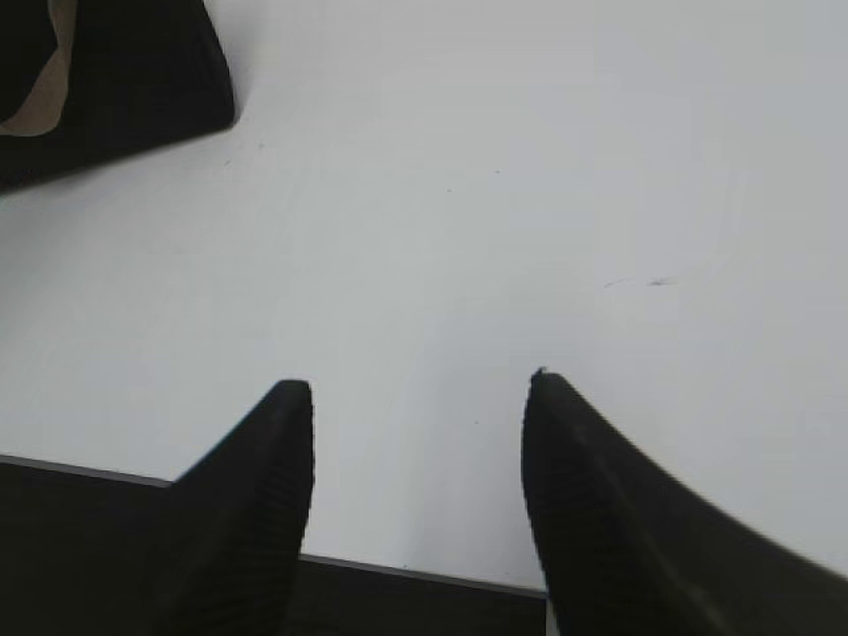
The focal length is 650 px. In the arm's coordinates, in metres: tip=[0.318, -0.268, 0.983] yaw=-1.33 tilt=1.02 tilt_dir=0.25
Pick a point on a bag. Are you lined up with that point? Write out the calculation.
Bag: pixel (121, 81)
Going straight down, the gripper lands at: (422, 613)
Offset right in the image ≈ -0.183 m
Offset up in the image ≈ 0.298 m
Image right, in the arm's axes = (cos(yaw), sin(yaw)) = (cos(-1.33), sin(-1.33)) = (0.238, -0.971)
Image up, in the arm's axes = (-sin(yaw), cos(yaw)) = (0.971, 0.238)
Move = offset right * image right + offset up * image up = -0.183 * (0.238, -0.971) + 0.298 * (0.971, 0.238) = (0.246, 0.249) m
New position = tip + move = (0.318, -0.268) + (0.246, 0.249) = (0.564, -0.019) m
Length of the move = sqrt(0.246^2 + 0.249^2) = 0.350 m
Lined up (within 0.02 m)? 0.350 >= 0.02, so no
